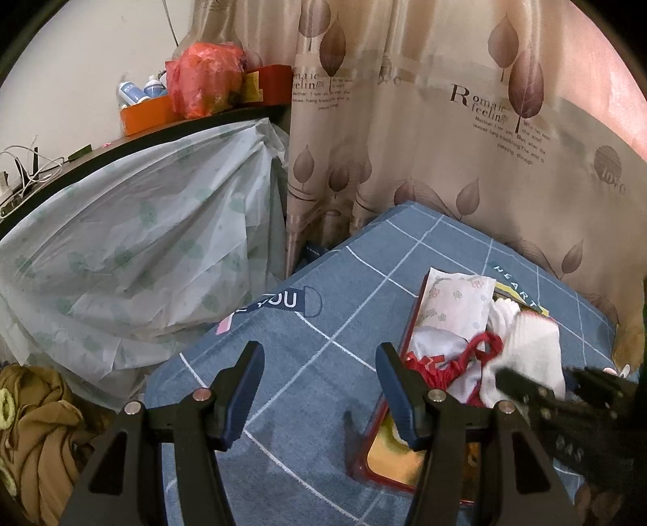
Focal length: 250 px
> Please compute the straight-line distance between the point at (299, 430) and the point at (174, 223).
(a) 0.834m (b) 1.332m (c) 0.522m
(c)
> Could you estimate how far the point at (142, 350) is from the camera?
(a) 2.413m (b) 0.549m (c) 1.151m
(b)
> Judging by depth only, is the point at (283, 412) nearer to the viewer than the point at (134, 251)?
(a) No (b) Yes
(b)
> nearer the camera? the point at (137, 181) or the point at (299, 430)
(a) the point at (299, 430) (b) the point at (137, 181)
(a)
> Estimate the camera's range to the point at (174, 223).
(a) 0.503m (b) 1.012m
(a)
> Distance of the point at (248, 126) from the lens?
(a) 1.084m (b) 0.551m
(b)
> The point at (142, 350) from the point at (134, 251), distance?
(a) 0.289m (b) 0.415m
(a)
